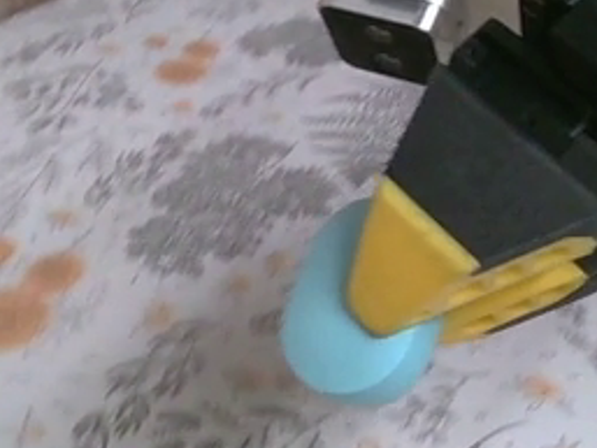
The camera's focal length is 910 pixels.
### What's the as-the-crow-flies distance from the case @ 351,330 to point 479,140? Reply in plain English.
The distance separating the case @ 351,330 and point 479,140 is roughly 62 mm.

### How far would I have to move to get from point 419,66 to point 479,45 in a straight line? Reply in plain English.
Point 419,66 and point 479,45 are 54 mm apart.

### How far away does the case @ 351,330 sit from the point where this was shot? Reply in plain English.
In this image, the depth of the case @ 351,330 is roughly 249 mm.

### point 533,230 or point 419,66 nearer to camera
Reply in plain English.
Point 533,230 and point 419,66 differ in depth, and the closer of them is point 533,230.

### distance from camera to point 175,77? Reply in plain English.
The scene depth at point 175,77 is 675 mm.

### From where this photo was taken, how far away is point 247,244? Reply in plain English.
Measured from the camera, point 247,244 is 520 mm away.

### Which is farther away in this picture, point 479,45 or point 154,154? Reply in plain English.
Checking point 479,45 against point 154,154, the farther from the camera turns out to be point 154,154.

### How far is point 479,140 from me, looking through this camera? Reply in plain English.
Measured from the camera, point 479,140 is 232 mm away.

